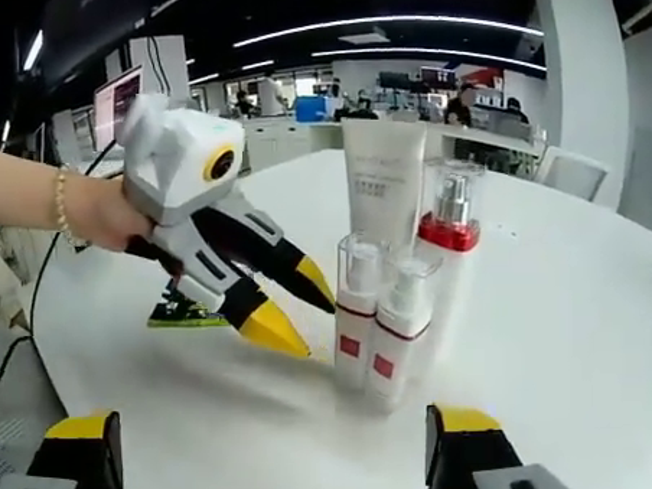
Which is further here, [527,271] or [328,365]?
[527,271]

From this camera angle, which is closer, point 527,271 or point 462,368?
point 462,368

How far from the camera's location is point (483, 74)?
500.8cm

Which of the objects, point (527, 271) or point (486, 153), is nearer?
point (527, 271)

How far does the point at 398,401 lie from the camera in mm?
209

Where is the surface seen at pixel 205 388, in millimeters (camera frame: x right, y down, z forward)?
(-98, 120, 219)

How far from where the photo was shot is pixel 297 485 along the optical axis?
149 millimetres

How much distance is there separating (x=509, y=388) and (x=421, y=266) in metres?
0.17

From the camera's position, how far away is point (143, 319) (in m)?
0.30

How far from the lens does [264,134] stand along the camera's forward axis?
2876 millimetres

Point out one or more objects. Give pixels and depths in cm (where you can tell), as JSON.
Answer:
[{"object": "green sachet", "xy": [183, 312], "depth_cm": 30.6}, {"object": "clear-capped bottle", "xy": [358, 310]}]

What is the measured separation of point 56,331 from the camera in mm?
265

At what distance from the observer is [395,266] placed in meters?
0.16

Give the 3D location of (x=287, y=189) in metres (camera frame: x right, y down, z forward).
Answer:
(-0.089, -0.133, 0.723)

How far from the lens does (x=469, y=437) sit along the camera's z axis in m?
0.07

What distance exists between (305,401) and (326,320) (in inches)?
3.90

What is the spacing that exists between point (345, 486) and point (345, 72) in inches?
263.31

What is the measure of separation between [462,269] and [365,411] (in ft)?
0.41
